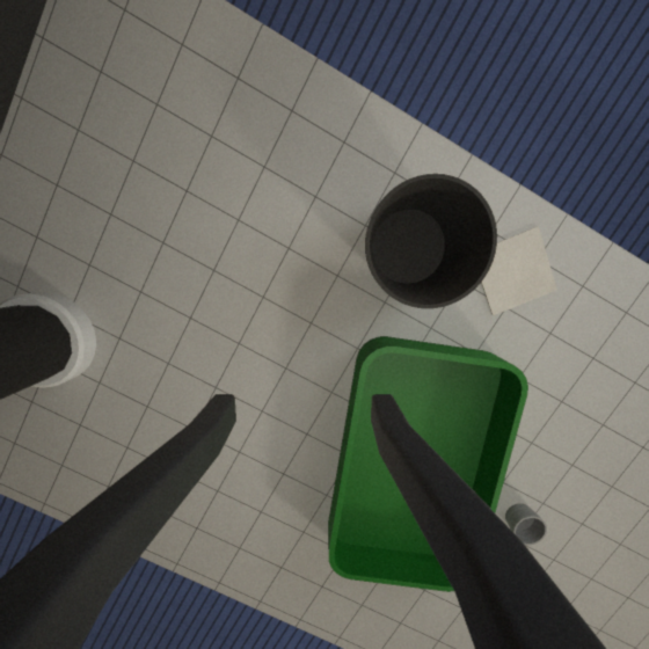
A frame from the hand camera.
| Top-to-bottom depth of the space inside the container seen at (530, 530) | 0.6 inches |
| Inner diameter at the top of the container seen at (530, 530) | 1.2 inches |
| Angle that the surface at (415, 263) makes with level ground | 0° |
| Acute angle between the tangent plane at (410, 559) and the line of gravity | 0° |
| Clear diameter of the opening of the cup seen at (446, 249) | 3.5 inches |
